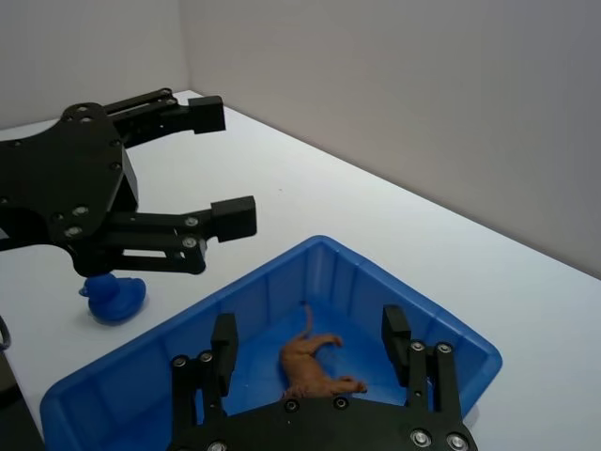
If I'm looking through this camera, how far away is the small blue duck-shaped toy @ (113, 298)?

About 33.0 centimeters

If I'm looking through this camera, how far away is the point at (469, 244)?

About 44.9 centimeters

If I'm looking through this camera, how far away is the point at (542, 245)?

About 44.7 centimeters

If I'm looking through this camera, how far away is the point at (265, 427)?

About 11.4 centimeters

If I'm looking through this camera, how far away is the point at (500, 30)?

About 38.7 centimeters

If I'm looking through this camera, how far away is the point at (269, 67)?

About 64.9 centimeters

